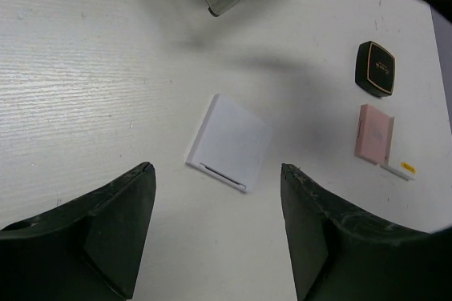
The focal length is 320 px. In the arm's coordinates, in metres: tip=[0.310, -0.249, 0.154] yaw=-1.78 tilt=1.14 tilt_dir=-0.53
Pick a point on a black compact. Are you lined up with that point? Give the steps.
Black compact: pixel (375, 62)
Spot straight below the gripper: (128, 176)
Gap right in the picture ≈ 0.324 m
Gap up in the picture ≈ 0.163 m
Picture right, in the arm's axes = (cos(yaw), sin(yaw)) = (cos(-1.78), sin(-1.78)) = (-0.208, -0.978)
Picture up, in the arm's axes = (-sin(yaw), cos(yaw)) = (0.978, -0.208)
Move = gap right · picture right + gap up · picture up = 0.324 · (-0.208, -0.978) + 0.163 · (0.978, -0.208) = (0.092, -0.351) m
Goal = tip + move = (0.310, -0.249) + (0.092, -0.351) = (0.402, -0.600) m
Length of the move = √(0.092² + (-0.351)²) = 0.363 m
Lined up (within 0.02 m)? 0.363 ≥ 0.02, so no
